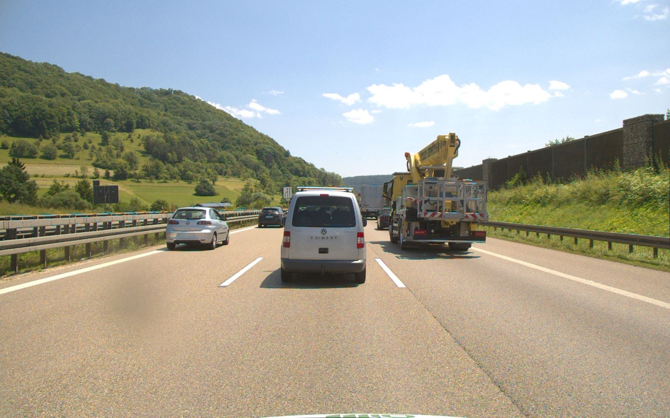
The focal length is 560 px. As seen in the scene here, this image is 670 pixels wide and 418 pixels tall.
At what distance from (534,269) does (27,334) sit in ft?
36.7

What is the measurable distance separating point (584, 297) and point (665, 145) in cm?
2207

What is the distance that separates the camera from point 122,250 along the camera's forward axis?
19168 mm

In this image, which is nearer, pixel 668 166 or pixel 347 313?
pixel 347 313

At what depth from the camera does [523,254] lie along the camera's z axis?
727 inches

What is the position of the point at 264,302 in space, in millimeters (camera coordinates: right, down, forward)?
(-1203, 1467, 8916)

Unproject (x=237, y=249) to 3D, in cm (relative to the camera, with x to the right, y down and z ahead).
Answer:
(-360, 147, 1965)

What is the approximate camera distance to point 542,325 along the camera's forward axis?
740 cm

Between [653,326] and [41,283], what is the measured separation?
34.5 feet

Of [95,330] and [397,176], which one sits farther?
[397,176]

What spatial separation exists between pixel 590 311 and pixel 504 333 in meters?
2.11

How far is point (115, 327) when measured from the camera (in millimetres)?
7122

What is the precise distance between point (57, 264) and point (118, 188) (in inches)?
2181

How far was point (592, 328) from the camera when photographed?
7169 mm

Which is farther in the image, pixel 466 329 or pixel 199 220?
pixel 199 220

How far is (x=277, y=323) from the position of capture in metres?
7.38

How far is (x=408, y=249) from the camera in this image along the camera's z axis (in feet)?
65.8

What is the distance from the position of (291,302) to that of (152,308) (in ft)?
6.91

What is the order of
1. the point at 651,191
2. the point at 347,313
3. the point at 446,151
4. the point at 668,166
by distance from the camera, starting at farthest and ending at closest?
the point at 668,166 → the point at 651,191 → the point at 446,151 → the point at 347,313

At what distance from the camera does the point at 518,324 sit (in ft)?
24.2

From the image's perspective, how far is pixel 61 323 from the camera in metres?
7.30

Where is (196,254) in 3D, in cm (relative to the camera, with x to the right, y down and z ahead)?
(-451, 145, 1761)

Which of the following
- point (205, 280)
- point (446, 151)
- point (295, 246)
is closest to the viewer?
point (295, 246)
